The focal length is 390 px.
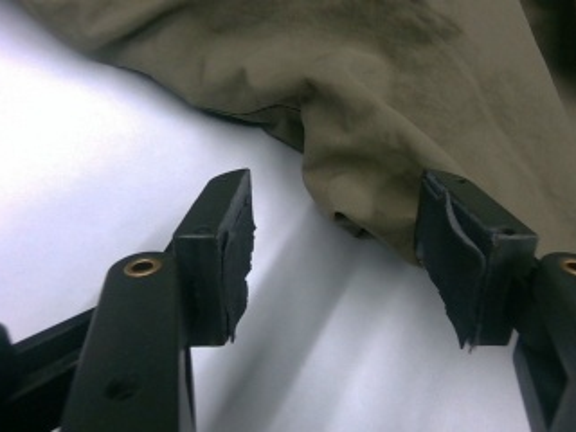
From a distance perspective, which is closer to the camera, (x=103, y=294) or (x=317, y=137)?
(x=103, y=294)

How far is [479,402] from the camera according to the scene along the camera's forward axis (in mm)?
152

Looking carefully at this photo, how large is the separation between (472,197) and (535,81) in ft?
0.35

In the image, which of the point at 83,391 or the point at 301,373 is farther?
the point at 301,373

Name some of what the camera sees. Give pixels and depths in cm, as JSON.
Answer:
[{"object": "garment", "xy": [359, 170], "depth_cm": 13.6}]

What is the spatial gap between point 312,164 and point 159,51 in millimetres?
86

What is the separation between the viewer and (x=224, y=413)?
0.13m

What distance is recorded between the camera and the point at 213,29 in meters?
0.16

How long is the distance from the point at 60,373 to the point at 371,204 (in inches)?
3.97

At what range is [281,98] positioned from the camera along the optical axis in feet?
0.47

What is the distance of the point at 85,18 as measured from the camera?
165 millimetres

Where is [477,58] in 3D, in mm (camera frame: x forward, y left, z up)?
(145, -73, 60)

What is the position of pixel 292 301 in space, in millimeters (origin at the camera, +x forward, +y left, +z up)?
(155, -2, -34)

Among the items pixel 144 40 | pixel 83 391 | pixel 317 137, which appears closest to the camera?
pixel 83 391

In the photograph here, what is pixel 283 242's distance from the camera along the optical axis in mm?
166

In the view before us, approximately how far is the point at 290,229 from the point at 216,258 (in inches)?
3.58

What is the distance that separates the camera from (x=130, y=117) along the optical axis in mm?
176

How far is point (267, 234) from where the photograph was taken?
16.6 cm
